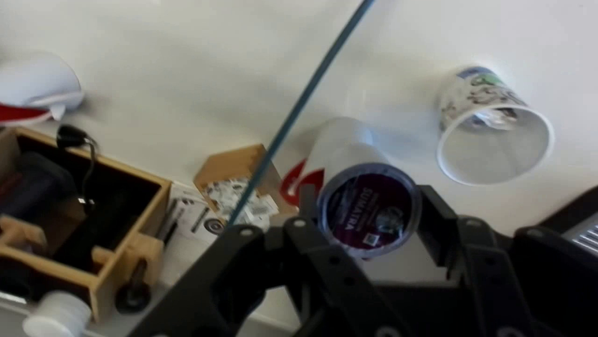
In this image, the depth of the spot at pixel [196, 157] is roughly 0.515 m.
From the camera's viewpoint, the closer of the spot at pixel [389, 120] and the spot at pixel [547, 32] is the spot at pixel [547, 32].
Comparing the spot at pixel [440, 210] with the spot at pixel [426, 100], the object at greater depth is the spot at pixel [426, 100].
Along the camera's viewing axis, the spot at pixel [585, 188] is 0.435 m out.
